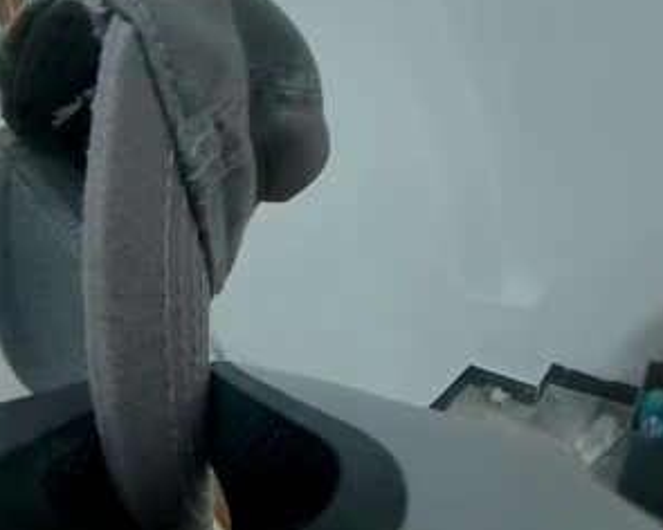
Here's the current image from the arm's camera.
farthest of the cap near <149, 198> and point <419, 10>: Point <419, 10>
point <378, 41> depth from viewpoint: 83.6 cm
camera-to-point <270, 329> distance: 74.6 cm
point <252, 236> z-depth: 67.9 cm
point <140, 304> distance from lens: 6.7 cm
